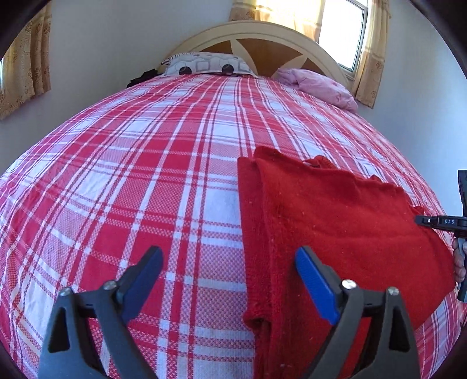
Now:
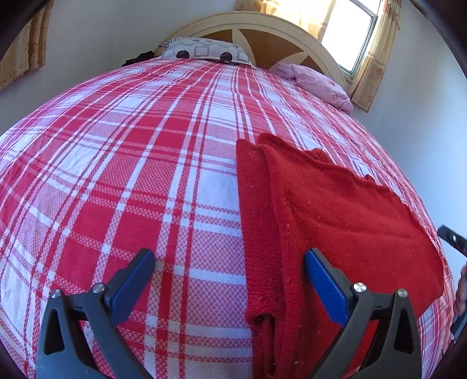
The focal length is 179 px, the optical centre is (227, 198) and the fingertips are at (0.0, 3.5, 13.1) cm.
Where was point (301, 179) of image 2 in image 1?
[297, 190]
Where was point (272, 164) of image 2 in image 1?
[264, 179]
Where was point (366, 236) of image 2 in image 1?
[366, 240]
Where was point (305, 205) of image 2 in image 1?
[300, 216]
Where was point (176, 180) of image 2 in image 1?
[184, 199]
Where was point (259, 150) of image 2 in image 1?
[256, 165]
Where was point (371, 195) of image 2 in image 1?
[373, 195]
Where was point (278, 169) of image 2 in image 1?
[271, 183]
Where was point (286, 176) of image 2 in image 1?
[279, 190]
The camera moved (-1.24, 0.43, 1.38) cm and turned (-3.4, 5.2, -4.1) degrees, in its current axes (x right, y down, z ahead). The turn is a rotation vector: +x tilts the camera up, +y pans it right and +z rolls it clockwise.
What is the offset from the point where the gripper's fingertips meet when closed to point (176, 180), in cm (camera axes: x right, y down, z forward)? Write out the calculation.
In image 1: (184, 199)
Lens distortion: small
With the camera's turn undone = (184, 199) rotated by (3.4, -5.2, 4.1) degrees = (167, 184)
Disparity in x = 167 - 176 = -9 px, too small to triangulate
Depth by eye ≈ 15.9 cm
Right of the camera ≈ -4.7 cm
Down from the camera ≈ -1.7 cm
From the fingertips = (right, down, depth) - fingertips = (-4.7, -1.7, 15.9) - (0.0, 3.5, 13.1) = (-4.7, -5.2, 2.8) cm
Would the fingertips close on that exact spot? no
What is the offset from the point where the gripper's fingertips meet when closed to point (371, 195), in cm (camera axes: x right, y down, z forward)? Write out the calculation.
In image 1: (373, 195)
Lens distortion: too large to triangulate
Depth by eye ≈ 21.7 cm
Right of the camera ≈ 22.8 cm
Down from the camera ≈ -0.5 cm
From the fingertips = (right, down, depth) - fingertips = (22.8, -0.5, 21.7) - (0.0, 3.5, 13.1) = (22.8, -4.0, 8.6) cm
Would the fingertips close on that exact spot? no
